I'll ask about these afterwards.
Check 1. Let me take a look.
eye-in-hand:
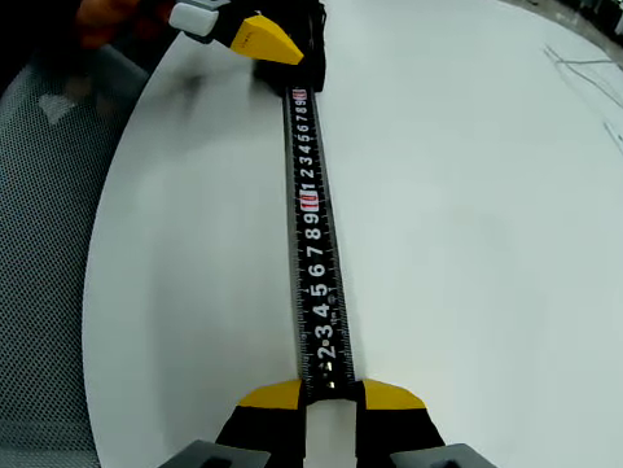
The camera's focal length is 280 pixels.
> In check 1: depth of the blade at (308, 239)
13.2 centimeters
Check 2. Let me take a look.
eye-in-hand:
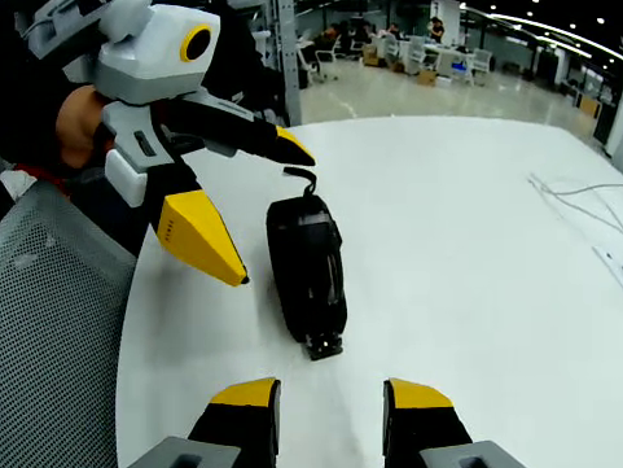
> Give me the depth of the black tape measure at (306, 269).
16.7 centimeters
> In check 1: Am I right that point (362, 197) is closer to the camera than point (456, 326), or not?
no
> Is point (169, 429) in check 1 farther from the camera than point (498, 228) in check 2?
no
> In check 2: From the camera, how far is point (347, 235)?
26.1 centimeters
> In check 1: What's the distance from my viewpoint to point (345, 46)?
21.7 centimeters
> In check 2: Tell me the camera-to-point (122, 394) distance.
16.1 centimeters
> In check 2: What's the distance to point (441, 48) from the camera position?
303.6 centimeters
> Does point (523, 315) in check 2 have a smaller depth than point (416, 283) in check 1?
no
